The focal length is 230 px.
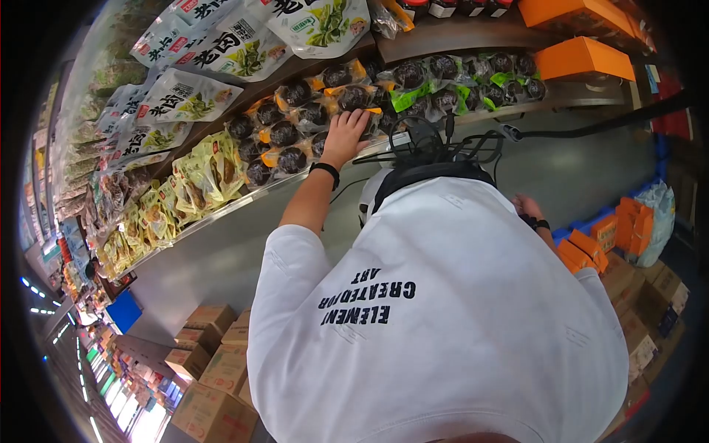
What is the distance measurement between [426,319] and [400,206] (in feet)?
0.648

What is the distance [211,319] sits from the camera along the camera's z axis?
1588 millimetres

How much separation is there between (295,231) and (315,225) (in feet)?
0.155

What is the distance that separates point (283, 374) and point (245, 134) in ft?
2.114

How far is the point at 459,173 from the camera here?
1.041 feet

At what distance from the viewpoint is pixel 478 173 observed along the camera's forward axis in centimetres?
33.6

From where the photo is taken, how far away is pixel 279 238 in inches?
12.57

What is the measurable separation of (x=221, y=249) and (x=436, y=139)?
5.381 feet

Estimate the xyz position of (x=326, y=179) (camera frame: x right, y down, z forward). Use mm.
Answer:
(-80, -92, 440)

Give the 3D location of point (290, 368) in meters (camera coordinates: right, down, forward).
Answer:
(-0.066, 0.123, 0.161)

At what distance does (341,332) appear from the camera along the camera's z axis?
17.8cm

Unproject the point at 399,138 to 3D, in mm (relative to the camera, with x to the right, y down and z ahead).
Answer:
(93, -250, 611)

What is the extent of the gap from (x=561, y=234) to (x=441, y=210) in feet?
5.264

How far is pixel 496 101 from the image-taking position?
51.9 centimetres

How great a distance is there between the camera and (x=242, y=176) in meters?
0.655

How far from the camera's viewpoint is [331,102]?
1.853 feet

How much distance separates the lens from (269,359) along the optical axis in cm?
16.7

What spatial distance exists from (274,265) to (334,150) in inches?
12.95
